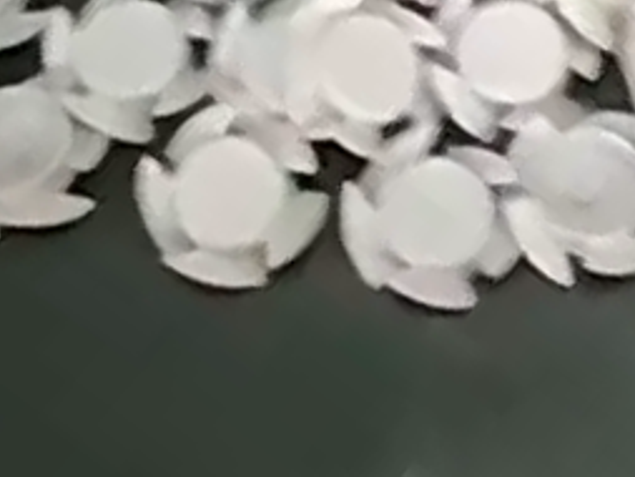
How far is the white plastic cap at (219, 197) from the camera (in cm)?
39.1
